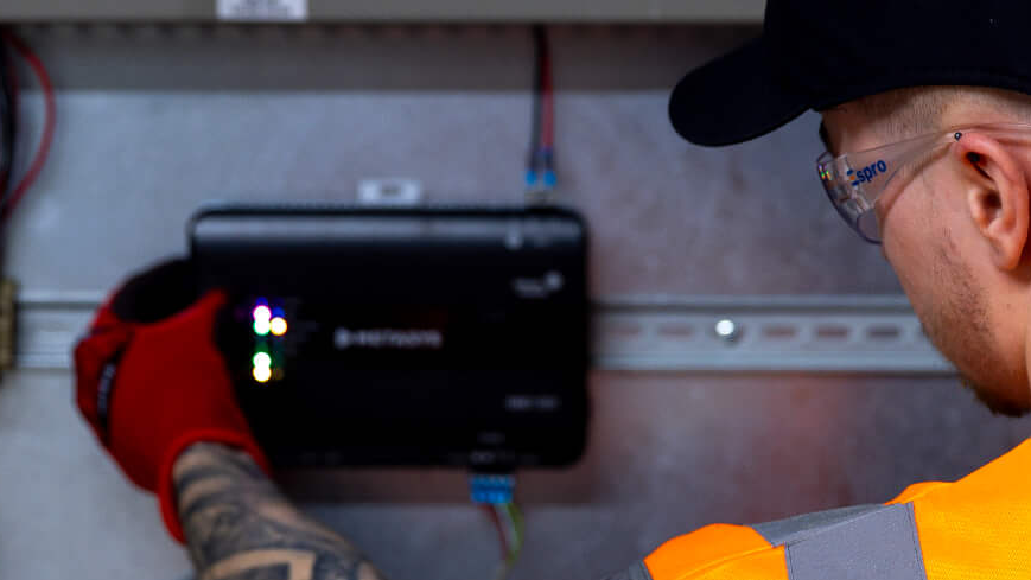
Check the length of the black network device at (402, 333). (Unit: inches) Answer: 7.6 inches
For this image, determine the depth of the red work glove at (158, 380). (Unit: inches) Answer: 44.1 inches
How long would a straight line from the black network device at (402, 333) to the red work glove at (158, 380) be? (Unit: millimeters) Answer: 125 millimeters
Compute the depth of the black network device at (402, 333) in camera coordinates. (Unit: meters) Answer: 1.172 meters
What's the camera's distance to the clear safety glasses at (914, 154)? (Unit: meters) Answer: 0.815 meters
